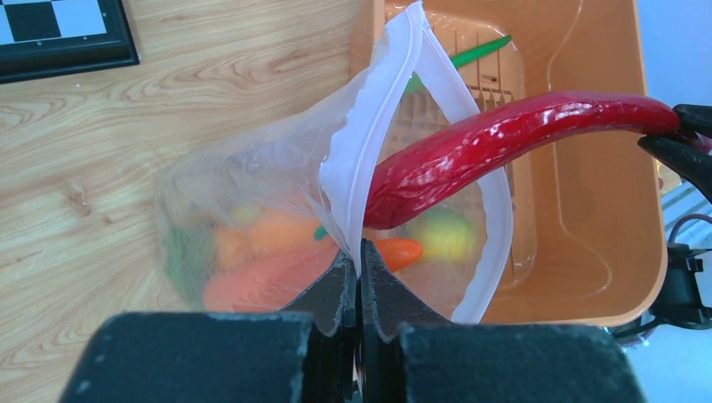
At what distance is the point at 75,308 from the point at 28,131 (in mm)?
174

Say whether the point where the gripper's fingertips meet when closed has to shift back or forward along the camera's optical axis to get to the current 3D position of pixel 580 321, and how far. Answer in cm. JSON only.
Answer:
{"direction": "forward", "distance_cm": 13.7}

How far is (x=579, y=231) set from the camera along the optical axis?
413 mm

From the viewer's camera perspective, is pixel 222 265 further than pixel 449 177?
Yes

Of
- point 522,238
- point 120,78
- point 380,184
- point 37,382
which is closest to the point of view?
point 380,184

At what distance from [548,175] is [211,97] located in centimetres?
41.5

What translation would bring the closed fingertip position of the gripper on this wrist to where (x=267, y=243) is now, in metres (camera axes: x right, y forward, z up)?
(-0.091, 0.202, -0.020)

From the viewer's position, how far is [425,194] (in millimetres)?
139

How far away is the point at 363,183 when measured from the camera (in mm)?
119

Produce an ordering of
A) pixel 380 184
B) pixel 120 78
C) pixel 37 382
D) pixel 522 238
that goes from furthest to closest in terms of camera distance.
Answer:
pixel 522 238 > pixel 120 78 > pixel 37 382 > pixel 380 184

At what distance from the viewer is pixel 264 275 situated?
34.6 centimetres

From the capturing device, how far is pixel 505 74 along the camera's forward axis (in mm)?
482

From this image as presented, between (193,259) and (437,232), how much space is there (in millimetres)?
248

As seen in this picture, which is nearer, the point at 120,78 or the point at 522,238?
the point at 120,78

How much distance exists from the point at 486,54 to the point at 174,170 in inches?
16.00

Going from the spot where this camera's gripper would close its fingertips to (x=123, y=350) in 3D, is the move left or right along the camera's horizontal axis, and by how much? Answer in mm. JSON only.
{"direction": "left", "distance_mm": 20}

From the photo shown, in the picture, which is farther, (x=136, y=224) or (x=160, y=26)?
(x=160, y=26)

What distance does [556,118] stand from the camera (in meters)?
0.137

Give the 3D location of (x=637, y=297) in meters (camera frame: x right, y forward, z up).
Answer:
(0.240, 0.312, -0.081)

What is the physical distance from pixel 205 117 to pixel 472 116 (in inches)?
12.75

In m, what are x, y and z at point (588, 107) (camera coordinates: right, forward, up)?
(0.087, 0.139, 0.038)

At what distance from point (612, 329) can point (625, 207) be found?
0.238 metres

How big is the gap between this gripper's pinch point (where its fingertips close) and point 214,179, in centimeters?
26.8

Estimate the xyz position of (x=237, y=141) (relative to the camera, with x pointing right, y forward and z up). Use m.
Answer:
(-0.132, 0.382, 0.067)

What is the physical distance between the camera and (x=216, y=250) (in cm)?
36.5

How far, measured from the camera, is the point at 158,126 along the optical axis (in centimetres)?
37.4

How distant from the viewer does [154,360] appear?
0.032 m
